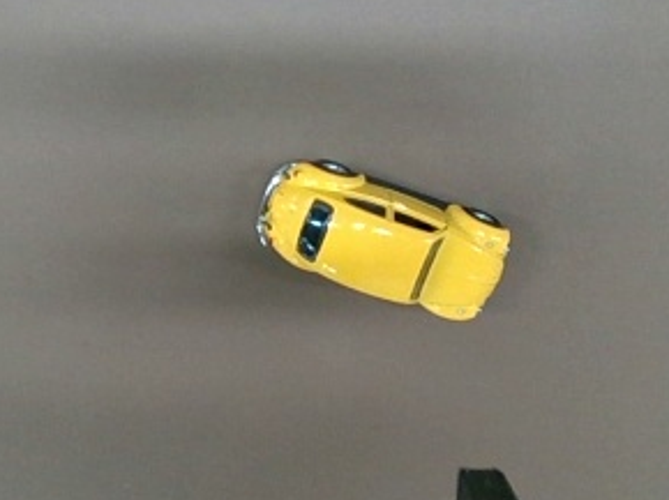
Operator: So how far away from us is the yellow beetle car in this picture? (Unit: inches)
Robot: 14.5in
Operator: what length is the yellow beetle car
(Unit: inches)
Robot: 4.2in
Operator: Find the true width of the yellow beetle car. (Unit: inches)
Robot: 1.9in
